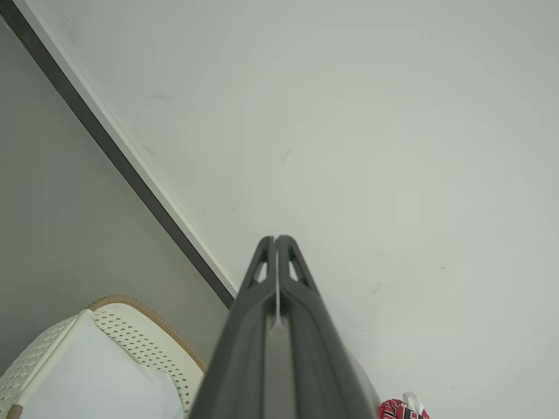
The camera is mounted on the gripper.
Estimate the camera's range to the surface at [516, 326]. The camera is 76.0cm from the surface at [516, 326].
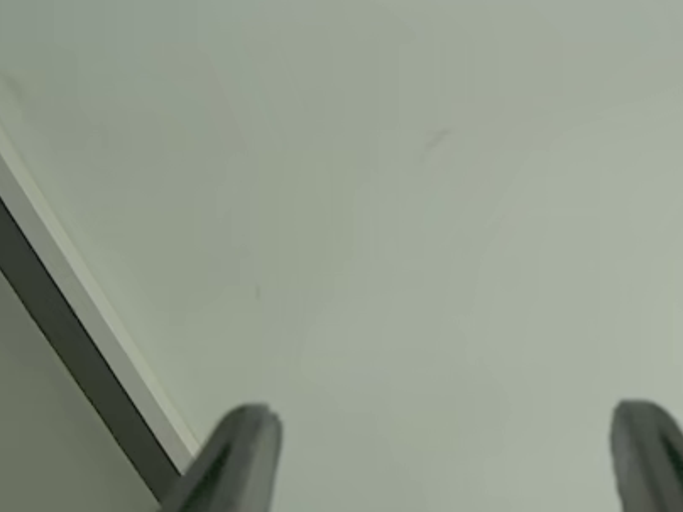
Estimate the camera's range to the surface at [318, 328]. The camera is 66.6cm from the surface at [318, 328].
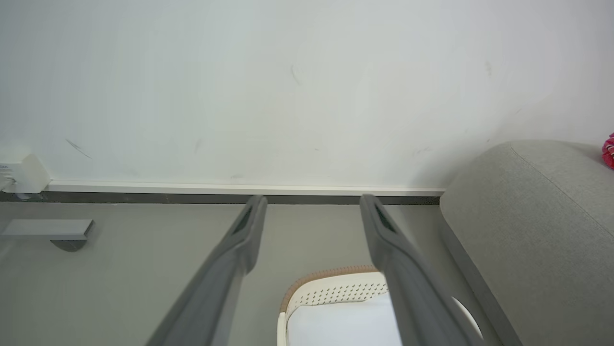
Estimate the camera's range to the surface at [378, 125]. The camera is 57.2cm from the surface at [378, 125].
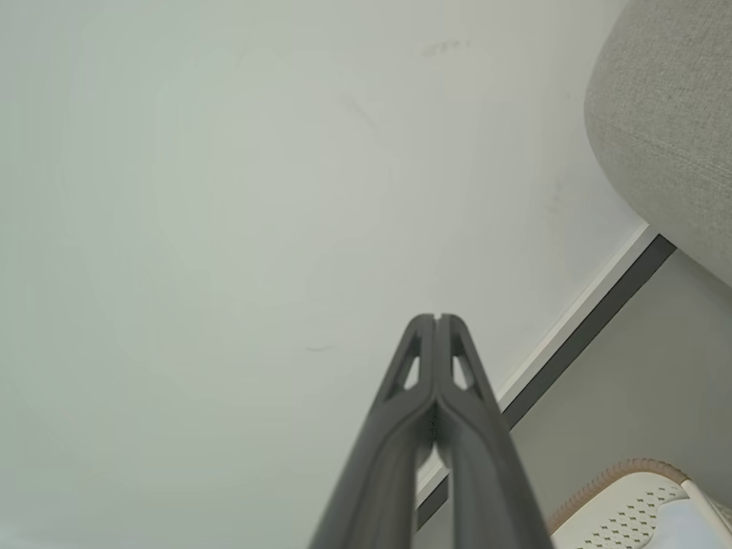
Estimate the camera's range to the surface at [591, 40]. The camera is 49.7cm from the surface at [591, 40].
